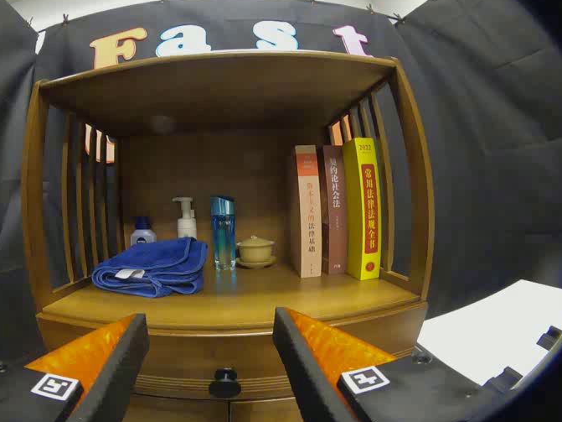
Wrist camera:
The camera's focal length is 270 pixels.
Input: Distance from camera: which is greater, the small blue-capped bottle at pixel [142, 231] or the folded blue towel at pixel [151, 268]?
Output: small blue-capped bottle
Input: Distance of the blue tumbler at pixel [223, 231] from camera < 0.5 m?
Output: no
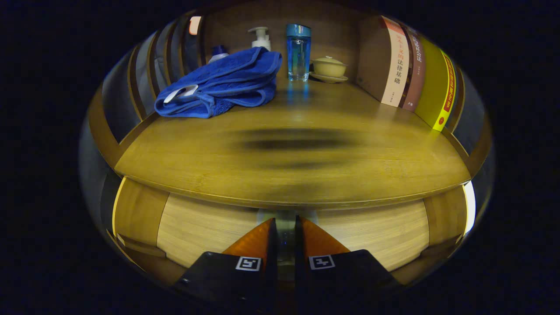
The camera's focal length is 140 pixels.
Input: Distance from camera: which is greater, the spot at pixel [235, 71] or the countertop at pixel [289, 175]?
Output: spot at pixel [235, 71]
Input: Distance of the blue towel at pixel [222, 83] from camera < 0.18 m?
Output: yes
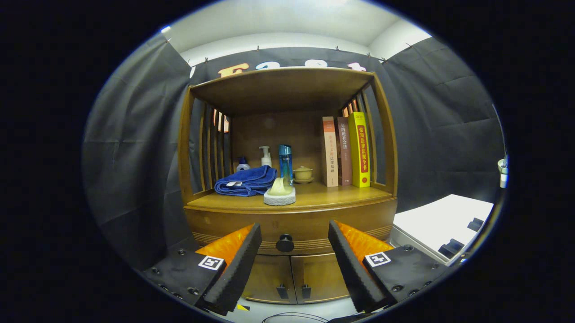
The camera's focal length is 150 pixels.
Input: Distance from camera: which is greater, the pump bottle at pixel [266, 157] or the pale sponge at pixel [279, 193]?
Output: pump bottle
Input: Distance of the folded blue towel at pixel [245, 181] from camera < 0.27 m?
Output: no
